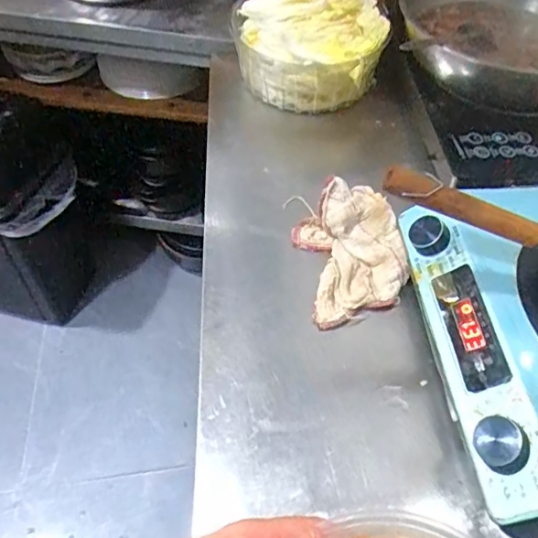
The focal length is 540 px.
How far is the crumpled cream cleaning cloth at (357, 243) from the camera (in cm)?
59.1
